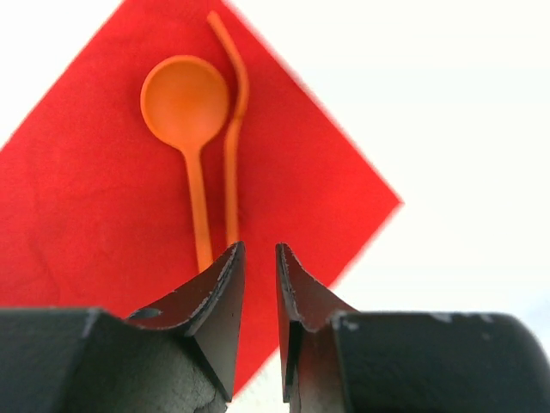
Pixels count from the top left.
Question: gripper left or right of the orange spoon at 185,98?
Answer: right

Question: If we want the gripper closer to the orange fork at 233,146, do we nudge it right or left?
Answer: left

